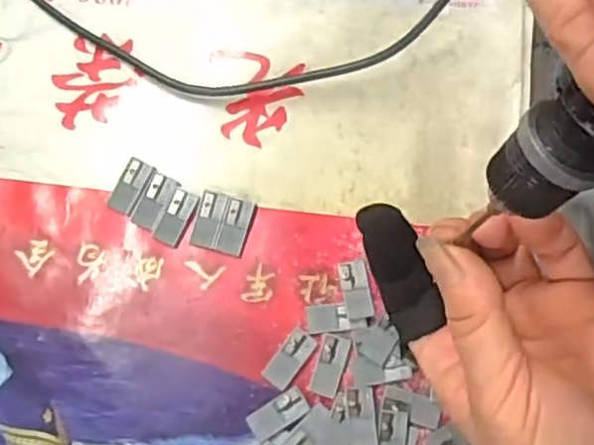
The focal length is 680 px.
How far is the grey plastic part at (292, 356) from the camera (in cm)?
31.8
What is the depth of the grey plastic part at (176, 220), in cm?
33.4
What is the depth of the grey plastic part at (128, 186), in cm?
33.6
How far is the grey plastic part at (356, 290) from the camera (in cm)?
32.4
